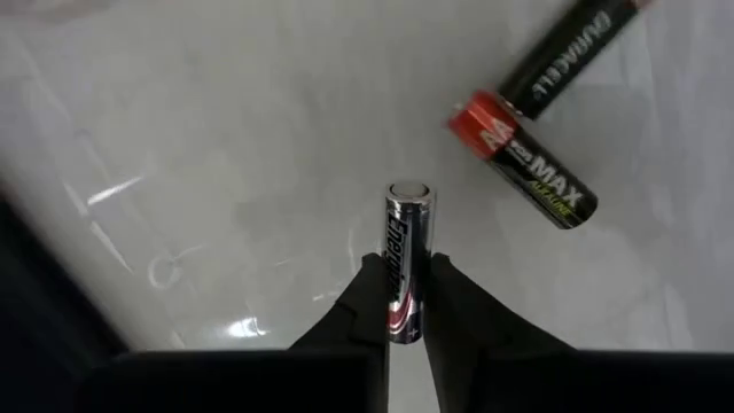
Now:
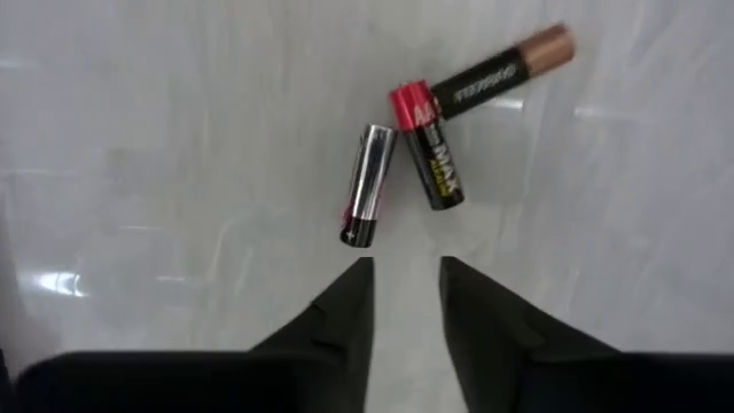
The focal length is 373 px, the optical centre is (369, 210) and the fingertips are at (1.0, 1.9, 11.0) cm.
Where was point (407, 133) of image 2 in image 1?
[488, 161]
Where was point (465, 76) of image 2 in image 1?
[536, 58]
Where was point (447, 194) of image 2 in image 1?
[570, 209]
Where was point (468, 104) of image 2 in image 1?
[557, 89]
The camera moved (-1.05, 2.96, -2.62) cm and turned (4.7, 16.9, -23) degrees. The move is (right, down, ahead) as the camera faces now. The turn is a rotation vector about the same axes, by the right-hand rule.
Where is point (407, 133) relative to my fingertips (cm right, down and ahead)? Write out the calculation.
In image 1: (488, 161)
Lens distortion: small
Corrected for the turn = (488, 161) rotated by (-4.7, -16.9, 23) degrees = (380, 219)
Disparity in y = 219 - 133 = 86 px
Pixels from centre = 219 - 210 = 9 px
Depth = (focal length × move down - pixels from centre × move ahead) / disparity = (373 × 2.96 - 9 × (-2.62)) / 86 = (1104.08 - (-23.58)) / 86 = 1127.66 / 86 = 13.1 cm
Right of the camera = (x - centre x) × depth / focal length = (407 - 369) × 13.1 / 373 = 1.3 cm
Down from the camera = (y - centre y) × depth / focal length = (133 - 210) × 13.1 / 373 = -2.7 cm
From the fingertips = (right, down, depth) - fingertips = (1.3, -2.7, 13.1) - (1.0, 1.9, 11.0) = (0.3, -4.6, 2.1) cm
Would the fingertips close on that exact spot? no
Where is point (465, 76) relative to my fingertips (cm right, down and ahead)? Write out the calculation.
In image 1: (536, 58)
Lens distortion: small
Corrected for the turn = (536, 58) rotated by (-4.7, -16.9, 23) degrees = (450, 152)
Disparity in y = 152 - 76 = 76 px
Pixels from centre = 152 - 210 = -58 px
Depth = (focal length × move down - pixels from centre × move ahead) / disparity = (373 × 2.96 - (-58) × (-2.62)) / 76 = (1104.08 - 151.96) / 76 = 952.12 / 76 = 12.5 cm
Right of the camera = (x - centre x) × depth / focal length = (465 - 369) × 12.5 / 373 = 3.2 cm
Down from the camera = (y - centre y) × depth / focal length = (76 - 210) × 12.5 / 373 = -4.5 cm
From the fingertips = (right, down, depth) - fingertips = (3.2, -4.5, 12.5) - (1.0, 1.9, 11.0) = (2.2, -6.4, 1.5) cm
Would the fingertips close on that exact spot? no
